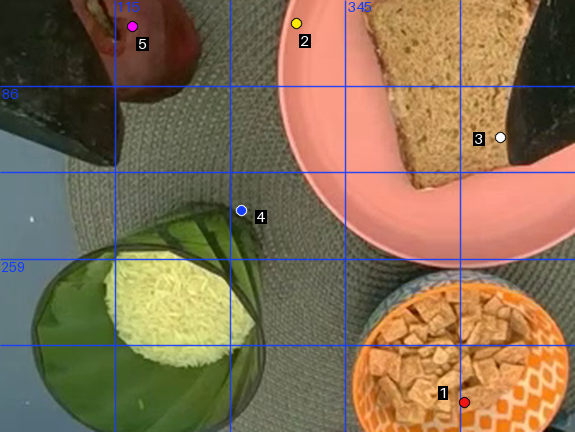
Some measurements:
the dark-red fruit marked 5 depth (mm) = 231
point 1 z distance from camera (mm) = 308
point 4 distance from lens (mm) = 322
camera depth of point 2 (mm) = 268
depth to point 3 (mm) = 284
